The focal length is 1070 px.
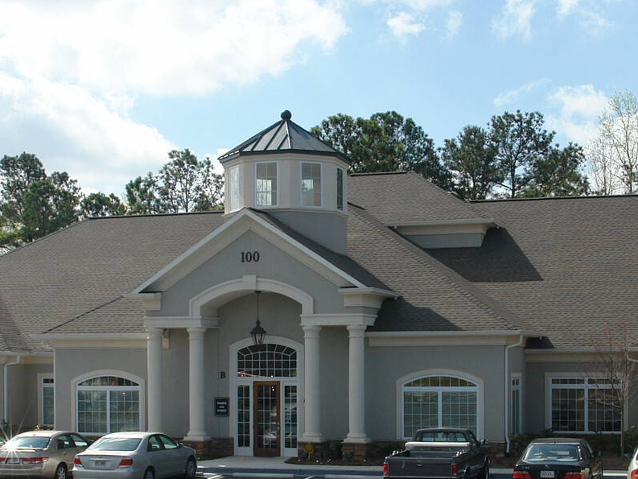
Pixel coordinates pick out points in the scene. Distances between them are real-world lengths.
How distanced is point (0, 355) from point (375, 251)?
42.2 ft

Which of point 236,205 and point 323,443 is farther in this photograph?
point 236,205

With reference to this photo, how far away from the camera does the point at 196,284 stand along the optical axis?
1262 inches

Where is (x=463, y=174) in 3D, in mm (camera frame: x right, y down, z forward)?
(9816, -4371, 71796)

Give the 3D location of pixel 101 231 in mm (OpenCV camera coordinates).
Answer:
(-8802, -290, 44268)

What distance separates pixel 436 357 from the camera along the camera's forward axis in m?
30.2

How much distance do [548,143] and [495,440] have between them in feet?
147

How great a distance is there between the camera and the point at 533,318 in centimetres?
3356

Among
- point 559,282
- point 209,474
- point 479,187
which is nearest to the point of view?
point 209,474

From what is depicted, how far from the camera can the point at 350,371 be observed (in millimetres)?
30174

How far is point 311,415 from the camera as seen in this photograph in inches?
1201

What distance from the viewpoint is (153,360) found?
3240 cm

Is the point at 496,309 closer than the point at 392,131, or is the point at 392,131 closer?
the point at 496,309

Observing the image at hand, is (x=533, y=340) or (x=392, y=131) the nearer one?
(x=533, y=340)

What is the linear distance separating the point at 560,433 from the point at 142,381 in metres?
13.0

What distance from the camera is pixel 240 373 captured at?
32574 mm

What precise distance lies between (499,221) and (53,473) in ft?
66.5

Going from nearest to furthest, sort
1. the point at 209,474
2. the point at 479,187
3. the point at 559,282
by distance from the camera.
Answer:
the point at 209,474 < the point at 559,282 < the point at 479,187

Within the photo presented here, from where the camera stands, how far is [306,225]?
34824 mm

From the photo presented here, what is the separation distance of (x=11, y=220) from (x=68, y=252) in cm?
3792

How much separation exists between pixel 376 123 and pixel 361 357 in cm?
4257

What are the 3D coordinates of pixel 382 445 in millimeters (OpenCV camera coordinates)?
(1838, 5928, 30365)

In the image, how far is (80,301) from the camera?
38093 mm
